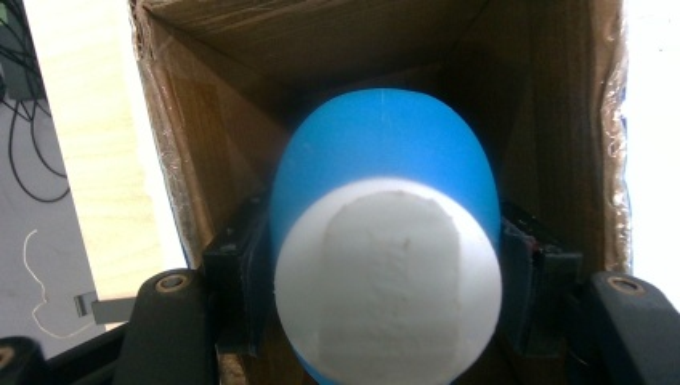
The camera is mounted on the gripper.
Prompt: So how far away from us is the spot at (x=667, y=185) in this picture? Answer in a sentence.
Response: The z-distance from the camera to the spot at (x=667, y=185) is 21.2 cm.

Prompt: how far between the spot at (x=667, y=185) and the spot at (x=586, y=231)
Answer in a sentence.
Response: The distance of the spot at (x=667, y=185) from the spot at (x=586, y=231) is about 21.0 cm.

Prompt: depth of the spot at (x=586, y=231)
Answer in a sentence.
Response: The distance between the camera and the spot at (x=586, y=231) comes out to 6.9 cm.

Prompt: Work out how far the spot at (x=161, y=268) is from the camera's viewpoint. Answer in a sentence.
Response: The camera sees the spot at (x=161, y=268) at a depth of 29.9 cm.

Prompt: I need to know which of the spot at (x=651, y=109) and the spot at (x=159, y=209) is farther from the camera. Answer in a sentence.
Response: Of the spot at (x=651, y=109) and the spot at (x=159, y=209), the one farther from the camera is the spot at (x=159, y=209).

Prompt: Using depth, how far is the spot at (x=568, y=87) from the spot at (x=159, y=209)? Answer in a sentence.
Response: In the real scene, the spot at (x=568, y=87) and the spot at (x=159, y=209) are separated by 29.1 cm, point to point.

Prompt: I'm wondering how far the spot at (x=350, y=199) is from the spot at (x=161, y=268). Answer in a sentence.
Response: The spot at (x=161, y=268) and the spot at (x=350, y=199) sit about 29.1 cm from each other.

